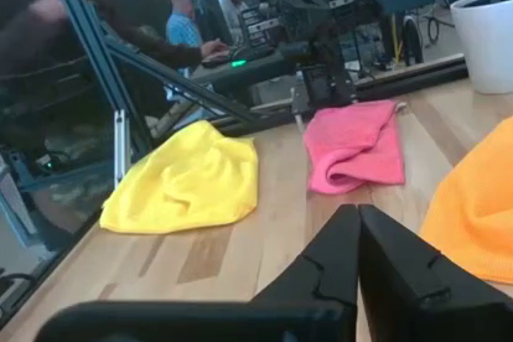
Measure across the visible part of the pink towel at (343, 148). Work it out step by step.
True size ≈ 12.4 cm
Endpoints: (308, 153), (398, 142)
Size in the image = √((398 − 308)² + (153 − 142)²) = 91 px
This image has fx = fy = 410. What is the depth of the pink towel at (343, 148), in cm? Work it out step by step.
Distance from the camera = focal length × true size / size in the image = 410 × 12.4 / 91 = 55.9 cm
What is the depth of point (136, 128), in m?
0.761
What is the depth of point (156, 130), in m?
0.792
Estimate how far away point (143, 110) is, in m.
0.770
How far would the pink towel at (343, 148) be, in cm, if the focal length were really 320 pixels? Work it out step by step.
Distance from the camera = focal length × true size / size in the image = 320 × 12.4 / 91 = 43.6 cm
